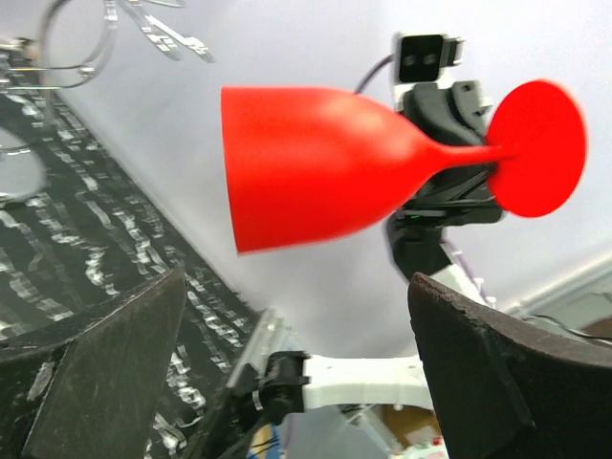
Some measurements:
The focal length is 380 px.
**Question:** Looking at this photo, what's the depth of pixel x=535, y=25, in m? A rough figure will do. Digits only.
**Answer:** 0.59

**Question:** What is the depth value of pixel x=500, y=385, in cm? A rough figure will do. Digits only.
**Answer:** 8

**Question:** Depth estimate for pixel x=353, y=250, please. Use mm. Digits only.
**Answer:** 787

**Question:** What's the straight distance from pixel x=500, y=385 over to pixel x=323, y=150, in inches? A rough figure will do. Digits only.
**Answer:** 5

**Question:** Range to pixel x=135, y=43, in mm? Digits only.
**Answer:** 726

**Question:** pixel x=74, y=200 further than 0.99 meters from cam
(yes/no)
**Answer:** No.

